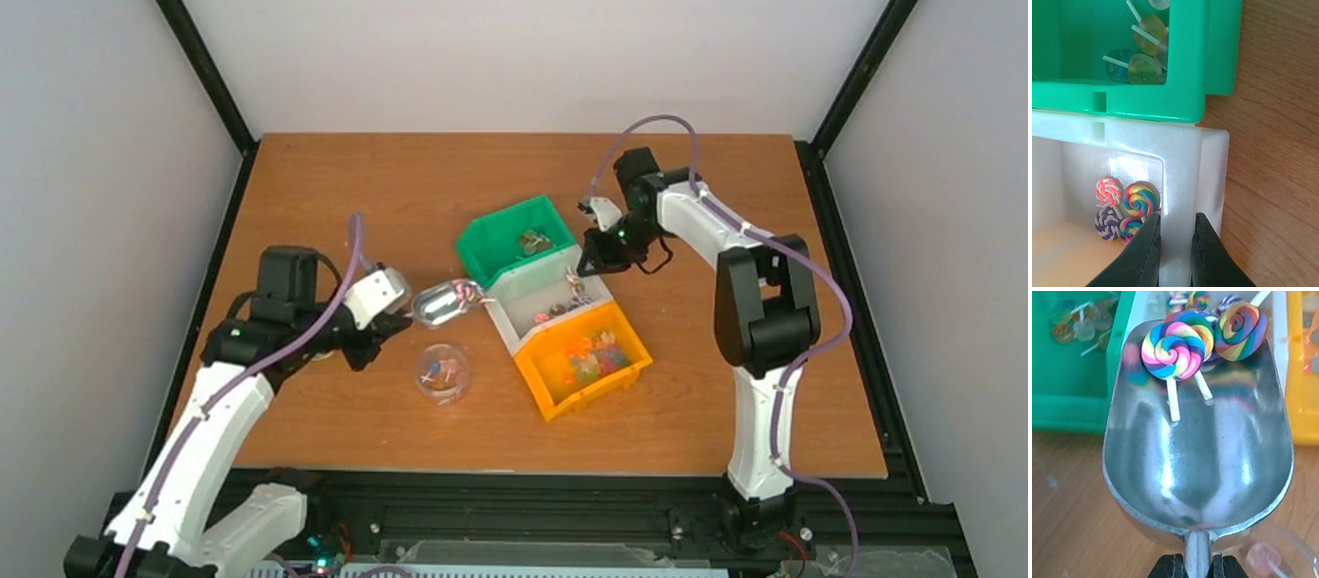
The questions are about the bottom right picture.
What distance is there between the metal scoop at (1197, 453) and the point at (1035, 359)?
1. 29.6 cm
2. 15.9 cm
1
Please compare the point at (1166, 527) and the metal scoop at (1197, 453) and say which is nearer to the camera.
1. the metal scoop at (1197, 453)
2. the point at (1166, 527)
2
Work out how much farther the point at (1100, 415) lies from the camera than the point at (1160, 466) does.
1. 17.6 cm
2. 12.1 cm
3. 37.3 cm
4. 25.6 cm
1
